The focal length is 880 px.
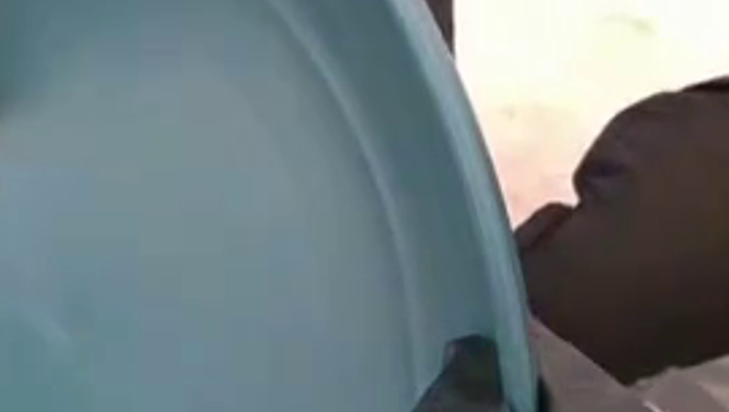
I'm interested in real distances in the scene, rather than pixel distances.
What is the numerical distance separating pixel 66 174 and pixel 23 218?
0.013m

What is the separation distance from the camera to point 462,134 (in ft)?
0.306

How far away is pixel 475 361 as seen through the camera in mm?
96

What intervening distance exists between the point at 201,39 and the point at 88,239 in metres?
0.041

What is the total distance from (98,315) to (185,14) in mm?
54

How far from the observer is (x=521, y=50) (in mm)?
1770

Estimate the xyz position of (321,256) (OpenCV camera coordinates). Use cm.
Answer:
(-0.6, 0.7, 13.0)

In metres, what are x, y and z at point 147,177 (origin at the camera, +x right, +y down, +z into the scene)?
(-0.034, -0.004, 0.142)

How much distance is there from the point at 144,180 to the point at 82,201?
0.54 inches

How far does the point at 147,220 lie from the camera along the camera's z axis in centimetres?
14.4

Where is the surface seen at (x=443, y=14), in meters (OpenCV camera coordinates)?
(0.070, -0.165, 0.764)

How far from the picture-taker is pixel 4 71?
152 mm

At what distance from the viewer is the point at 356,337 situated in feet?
0.423

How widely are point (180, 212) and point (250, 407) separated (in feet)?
0.107

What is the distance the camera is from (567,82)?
66.58 inches

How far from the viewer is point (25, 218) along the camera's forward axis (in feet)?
0.510

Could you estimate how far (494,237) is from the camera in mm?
92
